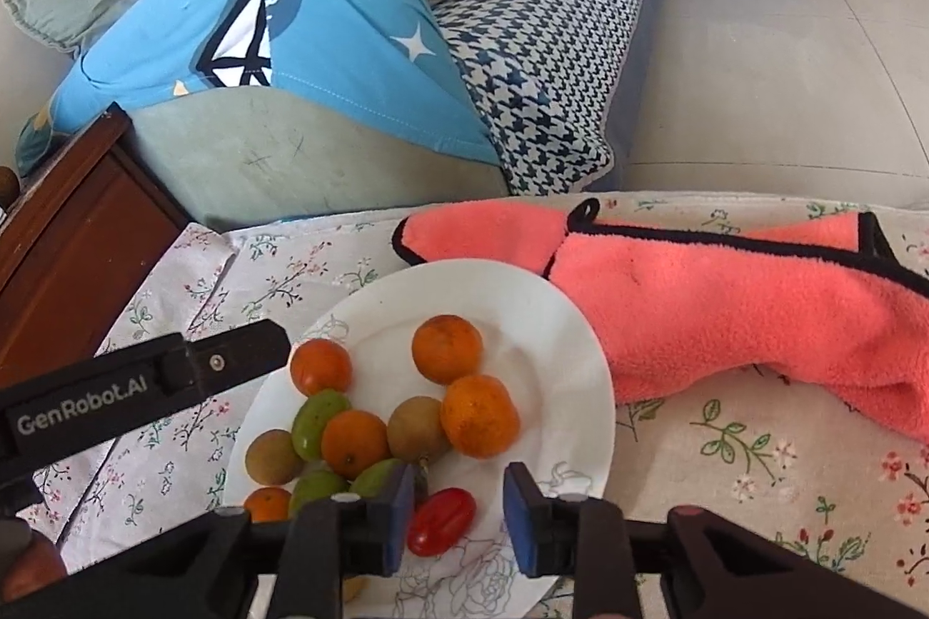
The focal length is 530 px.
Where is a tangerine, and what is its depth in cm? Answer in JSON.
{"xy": [478, 412], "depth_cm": 19.9}
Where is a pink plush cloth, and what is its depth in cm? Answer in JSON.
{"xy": [680, 305], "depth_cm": 18.9}
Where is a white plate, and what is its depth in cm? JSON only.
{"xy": [545, 350], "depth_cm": 22.6}
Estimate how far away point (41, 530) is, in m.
0.317
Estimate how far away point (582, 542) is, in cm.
8.1
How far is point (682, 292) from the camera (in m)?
0.190
